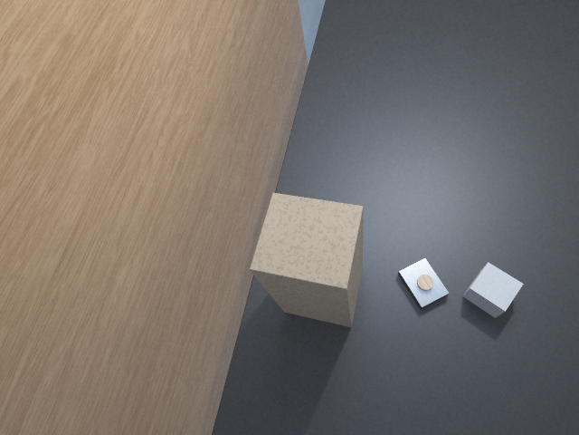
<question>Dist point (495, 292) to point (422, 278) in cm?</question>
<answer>10 cm</answer>
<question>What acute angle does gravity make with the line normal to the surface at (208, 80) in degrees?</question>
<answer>90 deg</answer>
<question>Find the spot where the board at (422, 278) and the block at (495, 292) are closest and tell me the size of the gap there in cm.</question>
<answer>2 cm</answer>
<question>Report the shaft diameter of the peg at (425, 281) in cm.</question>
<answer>2 cm</answer>
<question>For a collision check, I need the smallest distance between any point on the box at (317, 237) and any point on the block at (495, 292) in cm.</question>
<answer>15 cm</answer>
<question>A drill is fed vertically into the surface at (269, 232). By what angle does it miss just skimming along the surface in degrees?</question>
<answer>90 deg</answer>
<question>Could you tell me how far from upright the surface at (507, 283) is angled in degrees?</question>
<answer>90 deg</answer>
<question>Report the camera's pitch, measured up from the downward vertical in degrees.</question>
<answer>27 deg</answer>
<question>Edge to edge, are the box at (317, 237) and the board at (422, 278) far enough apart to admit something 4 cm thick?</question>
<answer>yep</answer>
